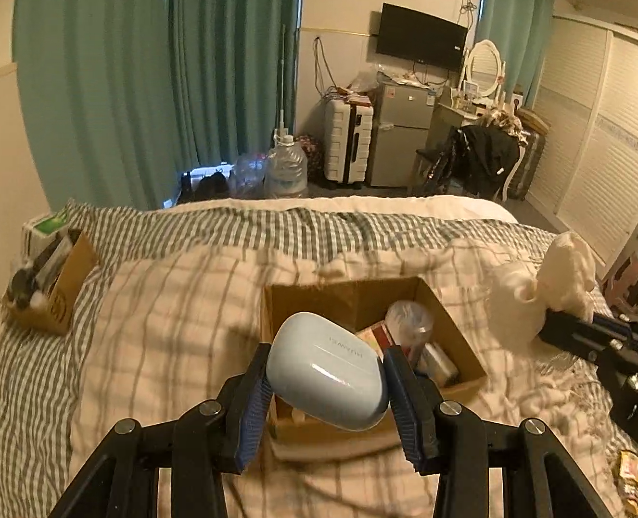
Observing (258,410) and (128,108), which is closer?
(258,410)

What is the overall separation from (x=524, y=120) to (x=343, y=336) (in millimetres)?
2800

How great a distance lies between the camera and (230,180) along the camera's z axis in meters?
1.88

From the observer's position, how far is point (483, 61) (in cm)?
173.4

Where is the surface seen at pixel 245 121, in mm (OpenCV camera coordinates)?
(-533, -997, 1939)

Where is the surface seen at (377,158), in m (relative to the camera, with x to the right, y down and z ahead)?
(0.403, -0.703, 1.956)

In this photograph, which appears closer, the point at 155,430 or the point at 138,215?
the point at 155,430

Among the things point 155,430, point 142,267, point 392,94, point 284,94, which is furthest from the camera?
point 284,94

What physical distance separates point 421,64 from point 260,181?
152.5 cm

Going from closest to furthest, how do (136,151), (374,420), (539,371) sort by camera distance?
1. (374,420)
2. (539,371)
3. (136,151)

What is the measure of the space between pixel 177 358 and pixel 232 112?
199.1 centimetres

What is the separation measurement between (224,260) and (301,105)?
196.2 cm

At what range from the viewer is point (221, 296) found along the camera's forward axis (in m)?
0.40

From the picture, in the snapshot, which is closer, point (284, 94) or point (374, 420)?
point (374, 420)

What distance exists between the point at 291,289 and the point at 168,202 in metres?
1.73

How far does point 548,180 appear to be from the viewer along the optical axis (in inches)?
78.64

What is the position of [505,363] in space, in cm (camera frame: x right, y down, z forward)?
(28.5, 15.7, 36.8)

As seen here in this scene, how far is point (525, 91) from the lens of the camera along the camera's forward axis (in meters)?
1.90

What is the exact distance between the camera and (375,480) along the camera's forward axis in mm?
245

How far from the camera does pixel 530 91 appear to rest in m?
1.89

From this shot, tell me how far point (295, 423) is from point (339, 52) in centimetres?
225.6

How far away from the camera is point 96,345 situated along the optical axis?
0.33 metres

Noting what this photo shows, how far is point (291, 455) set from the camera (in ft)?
0.78
